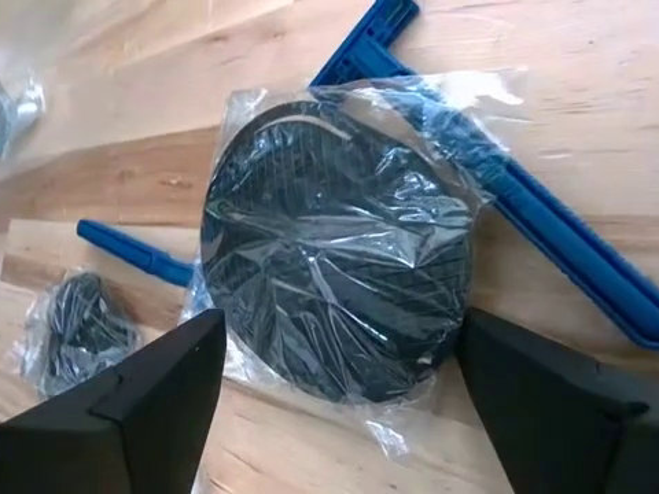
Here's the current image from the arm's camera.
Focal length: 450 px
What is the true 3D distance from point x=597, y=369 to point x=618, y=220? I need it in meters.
approx. 0.039 m

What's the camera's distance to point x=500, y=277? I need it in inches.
approx. 4.3 in

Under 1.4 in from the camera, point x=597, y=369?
no

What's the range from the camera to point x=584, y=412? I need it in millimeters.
approx. 67 mm

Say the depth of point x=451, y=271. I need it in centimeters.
approx. 9.6 cm

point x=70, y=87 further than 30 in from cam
no

